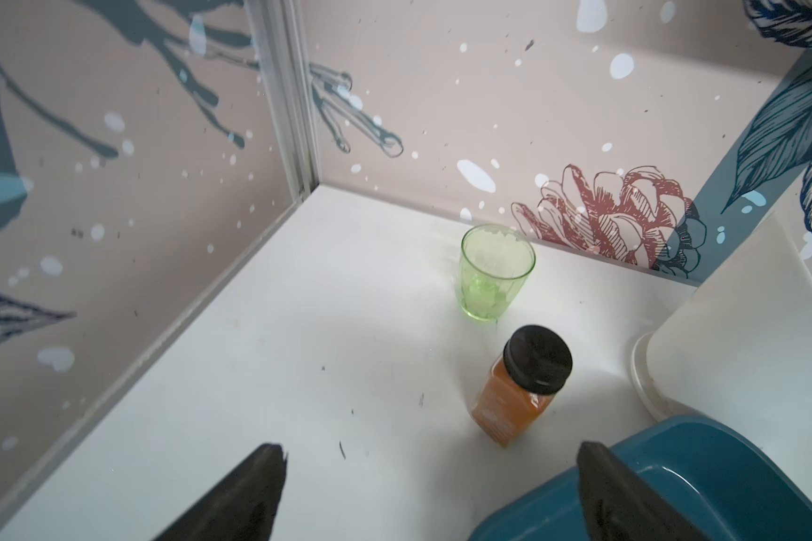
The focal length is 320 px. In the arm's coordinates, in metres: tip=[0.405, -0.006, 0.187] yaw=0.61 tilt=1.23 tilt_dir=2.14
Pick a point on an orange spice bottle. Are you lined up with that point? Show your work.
Orange spice bottle: at (522, 386)
Where the gripper would land if lowered vertically: (400, 537)
Error right in the picture ≈ 0.069 m
Error up in the picture ≈ 0.064 m
Picture right, in the arm's axes = (cos(yaw), sin(yaw)) = (cos(0.61), sin(0.61)) = (0.820, 0.573)
Picture up, in the arm's axes = (-sin(yaw), cos(yaw)) = (-0.573, 0.820)
Move = error right × picture right + error up × picture up = 0.069 × (0.820, 0.573) + 0.064 × (-0.573, 0.820) = (0.020, 0.092) m
New position = tip + move = (0.405, -0.006) + (0.020, 0.092) = (0.425, 0.086) m
Distance to move = √(0.020² + 0.092²) = 0.094 m
Lined up (within 0.02 m)? 0.094 ≥ 0.02, so no
